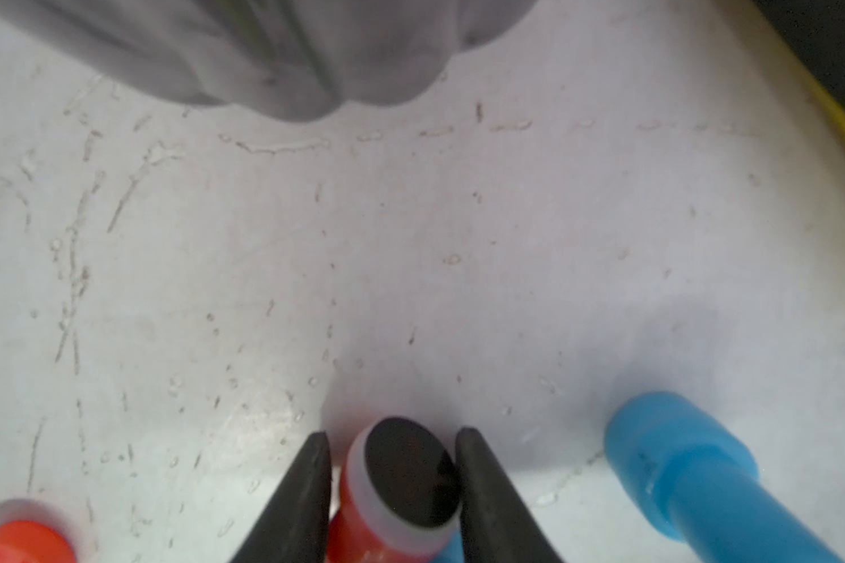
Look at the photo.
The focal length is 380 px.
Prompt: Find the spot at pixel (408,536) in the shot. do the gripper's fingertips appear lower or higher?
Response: higher

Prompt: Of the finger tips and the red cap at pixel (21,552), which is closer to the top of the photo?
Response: the finger tips

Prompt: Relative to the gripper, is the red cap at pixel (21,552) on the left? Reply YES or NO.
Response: YES

